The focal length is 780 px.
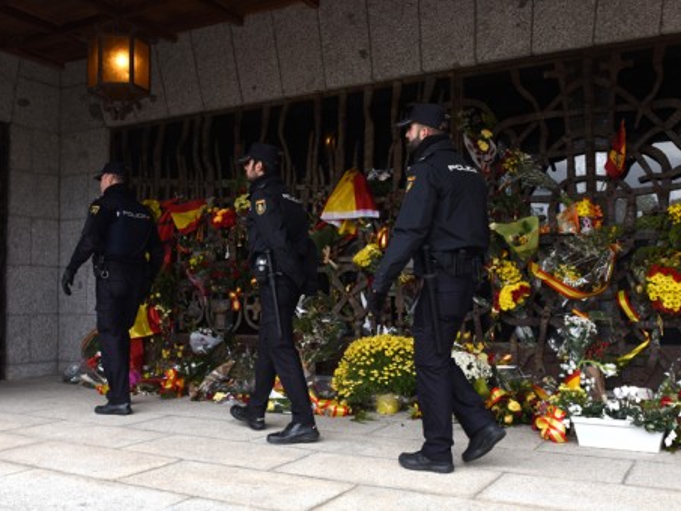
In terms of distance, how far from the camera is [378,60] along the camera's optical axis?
743 cm

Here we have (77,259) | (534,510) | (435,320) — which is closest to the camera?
(534,510)

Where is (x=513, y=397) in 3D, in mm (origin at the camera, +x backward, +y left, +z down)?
(-5819, -1280, 1052)

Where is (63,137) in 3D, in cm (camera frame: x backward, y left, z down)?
(-941, 337, -144)

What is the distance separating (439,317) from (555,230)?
2.74 m

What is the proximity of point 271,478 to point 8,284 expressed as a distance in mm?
5725

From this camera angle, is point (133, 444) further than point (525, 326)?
No

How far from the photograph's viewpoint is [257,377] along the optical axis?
18.0 ft

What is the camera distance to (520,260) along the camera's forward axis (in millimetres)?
6647

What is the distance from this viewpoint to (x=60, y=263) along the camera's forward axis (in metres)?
9.26

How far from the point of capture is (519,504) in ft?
11.9

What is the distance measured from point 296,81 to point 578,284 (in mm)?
3455

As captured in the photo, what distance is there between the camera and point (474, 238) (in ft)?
14.0

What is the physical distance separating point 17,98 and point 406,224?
636cm

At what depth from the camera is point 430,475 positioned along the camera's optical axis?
4171mm

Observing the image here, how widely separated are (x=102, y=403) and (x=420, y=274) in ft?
12.9

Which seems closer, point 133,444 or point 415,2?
point 133,444

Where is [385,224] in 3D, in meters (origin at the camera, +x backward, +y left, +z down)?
(-7.43, -0.43, -0.29)

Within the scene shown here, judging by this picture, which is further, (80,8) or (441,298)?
(80,8)

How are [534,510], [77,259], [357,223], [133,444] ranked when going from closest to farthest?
[534,510] → [133,444] → [77,259] → [357,223]

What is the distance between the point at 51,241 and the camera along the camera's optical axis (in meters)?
9.19

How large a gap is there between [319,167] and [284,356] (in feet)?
10.2

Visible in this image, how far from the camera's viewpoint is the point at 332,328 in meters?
7.12
